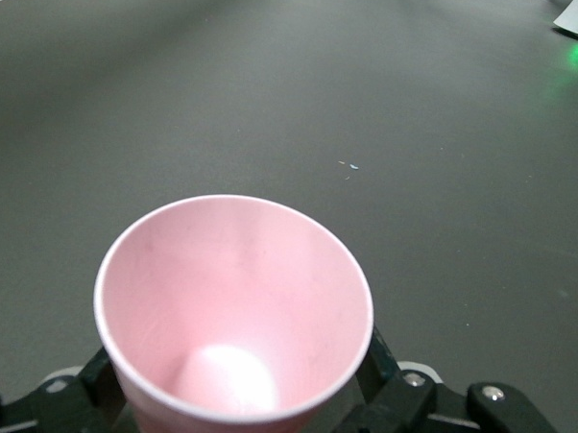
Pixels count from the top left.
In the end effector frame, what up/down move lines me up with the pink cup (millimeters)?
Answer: Up by 21 mm
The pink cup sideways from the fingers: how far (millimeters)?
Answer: Left by 6 mm
